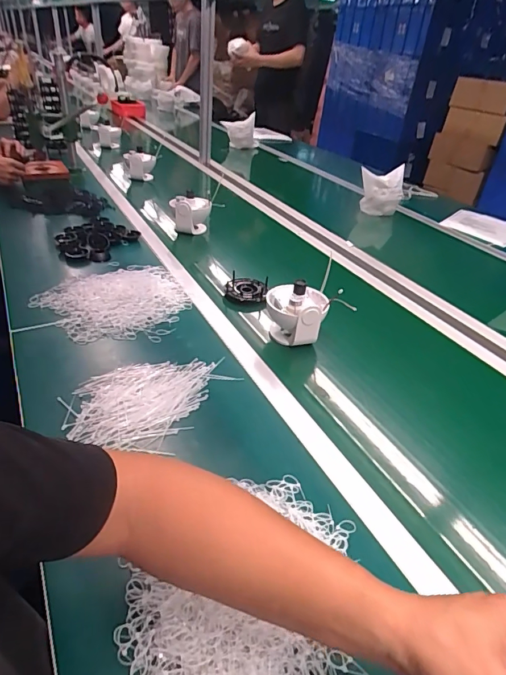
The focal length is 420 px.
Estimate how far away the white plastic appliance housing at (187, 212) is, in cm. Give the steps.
Edges: (168, 204), (212, 204)
Physical size ≈ 12.5 cm
Size in the image = 212 - 168 = 44 px
Depth = focal length · physical size / size in the image = 420 · 12.5 / 44 = 119.3 cm
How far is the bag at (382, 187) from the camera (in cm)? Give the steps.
Edges: (404, 164), (362, 212)
Physical size ≈ 22.9 cm
Size in the image = √((404 - 362)² + (212 - 164)²) = 64 px
Depth = focal length · physical size / size in the image = 420 · 22.9 / 64 = 150.3 cm
